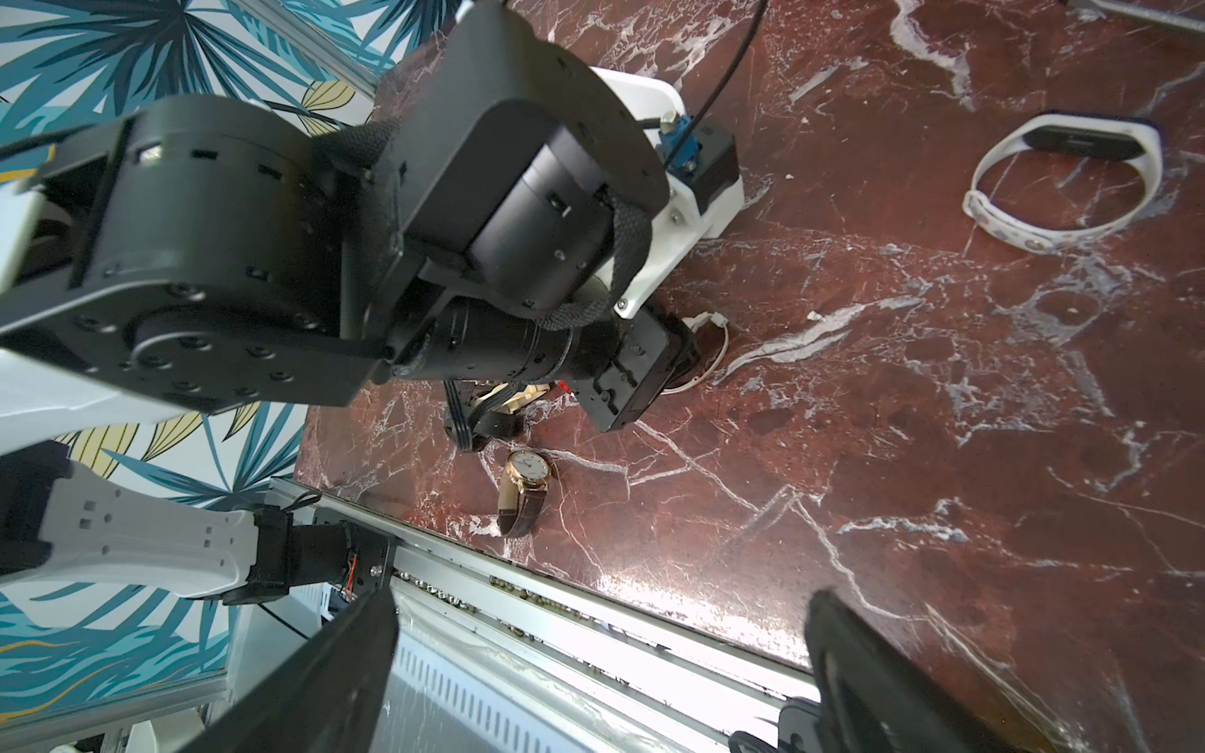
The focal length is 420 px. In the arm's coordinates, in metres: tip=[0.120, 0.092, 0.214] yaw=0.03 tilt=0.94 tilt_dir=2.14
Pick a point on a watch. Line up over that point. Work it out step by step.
Watch: pixel (524, 477)
Spot straight below the gripper: (788, 550)
Offset right in the picture ≈ -0.192 m
Offset up in the picture ≈ 0.045 m
Picture right, in the arm's axes = (cos(yaw), sin(yaw)) = (cos(0.03), sin(0.03)) = (1.000, 0.030)
Picture up, in the arm's axes = (-sin(yaw), cos(yaw)) = (-0.030, 1.000)
Move = offset right × picture right + offset up × picture up = -0.192 × (1.000, 0.030) + 0.045 × (-0.030, 1.000) = (-0.193, 0.039) m
Goal = tip + move = (0.120, 0.092) + (-0.193, 0.039) = (-0.073, 0.131) m
Length of the move = √((-0.193)² + 0.039²) = 0.197 m
Lined up before moving (within 0.02 m)? 0.197 ≥ 0.02, so no
